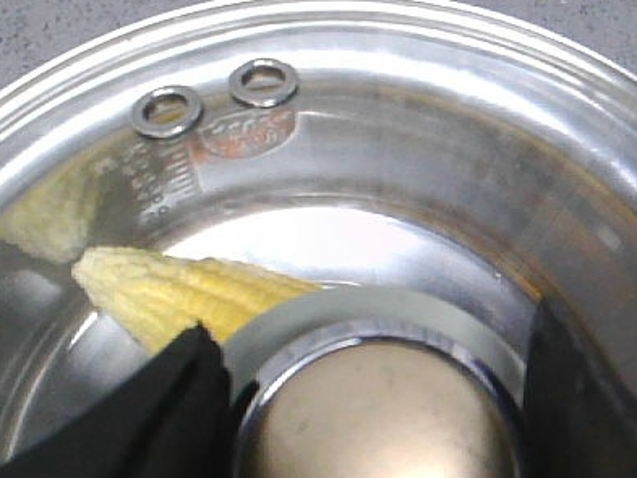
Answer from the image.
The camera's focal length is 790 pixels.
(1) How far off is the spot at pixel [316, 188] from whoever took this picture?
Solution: ~10 in
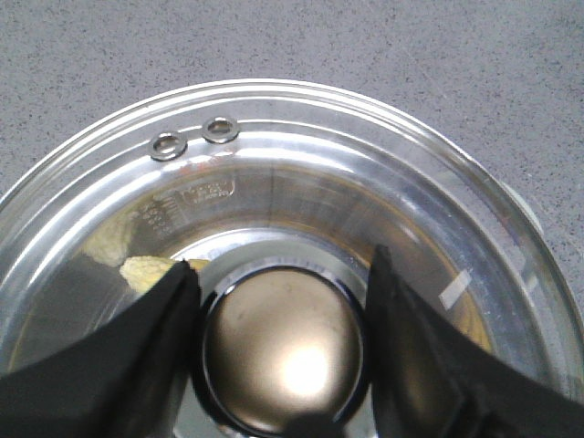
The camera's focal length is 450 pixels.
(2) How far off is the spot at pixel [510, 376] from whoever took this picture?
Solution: ~3 in
